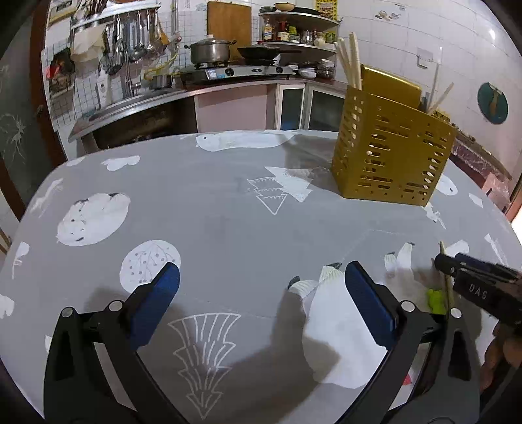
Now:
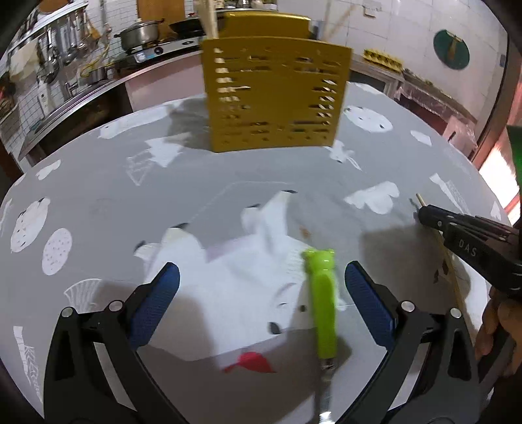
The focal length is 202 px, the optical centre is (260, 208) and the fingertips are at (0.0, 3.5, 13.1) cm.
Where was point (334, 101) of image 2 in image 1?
[437, 171]
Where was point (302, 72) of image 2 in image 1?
[426, 144]
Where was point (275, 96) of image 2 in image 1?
[404, 159]
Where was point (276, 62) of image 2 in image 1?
[413, 131]
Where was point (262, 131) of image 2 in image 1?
[385, 187]
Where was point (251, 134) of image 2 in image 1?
[377, 188]
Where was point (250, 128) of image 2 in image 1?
[379, 182]
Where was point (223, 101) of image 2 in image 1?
[368, 154]
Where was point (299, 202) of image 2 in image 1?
[417, 253]
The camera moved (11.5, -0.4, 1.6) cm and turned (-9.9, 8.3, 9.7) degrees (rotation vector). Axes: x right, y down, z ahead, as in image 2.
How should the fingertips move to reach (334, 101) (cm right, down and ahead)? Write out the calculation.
Same point in image 1: (437, 171)
Lens distortion: too large to triangulate
Depth: about 19.5 cm
Right of the camera: about 8.3 cm
Down from the camera: about -12.0 cm
From the fingertips = (right, down, depth) - fingertips = (8.3, -12.0, 19.5) - (0.0, 3.5, 13.1) = (8.3, -15.5, 6.4) cm
Would closing now pinch that exact spot? no
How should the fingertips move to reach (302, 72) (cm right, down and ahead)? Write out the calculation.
Same point in image 1: (426, 144)
Lens distortion: too large to triangulate
Depth: about 16.6 cm
Right of the camera: about 4.1 cm
Down from the camera: about -13.5 cm
From the fingertips = (right, down, depth) - fingertips = (4.1, -13.5, 16.6) - (0.0, 3.5, 13.1) = (4.1, -17.0, 3.5) cm
Would closing now pinch that exact spot? no
